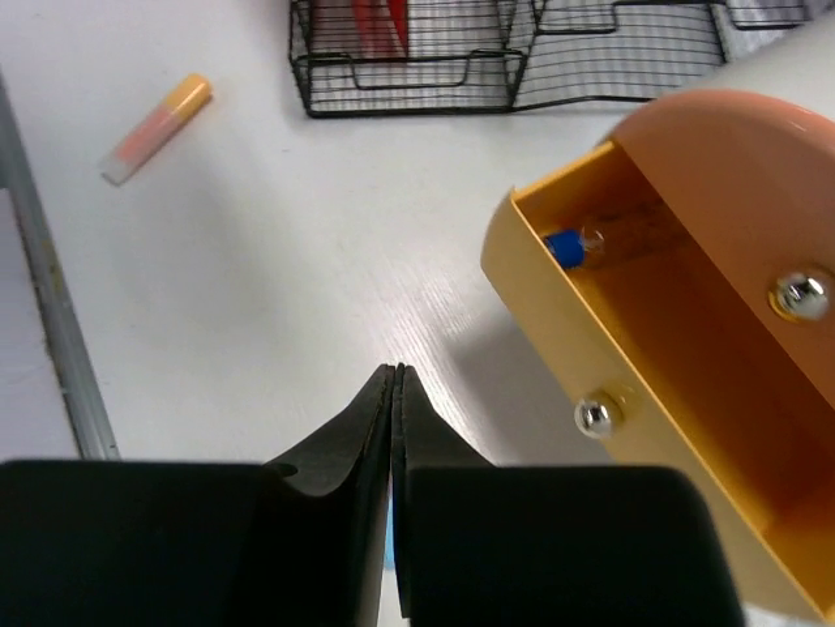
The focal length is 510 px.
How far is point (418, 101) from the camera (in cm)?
46.4
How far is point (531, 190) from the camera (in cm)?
24.4
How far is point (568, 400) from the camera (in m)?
0.389
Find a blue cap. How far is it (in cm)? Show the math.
Location: (574, 244)
Edges: (560, 231), (573, 268)
Apparent span = √((573 − 560)² + (268 − 231)²) = 39 px
True span ≈ 2.2 cm
Distance = focal length × true span ÷ apparent span = 510 × 2.2 ÷ 39 = 28.8 cm
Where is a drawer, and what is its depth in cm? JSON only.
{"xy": [679, 340], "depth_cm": 30.1}
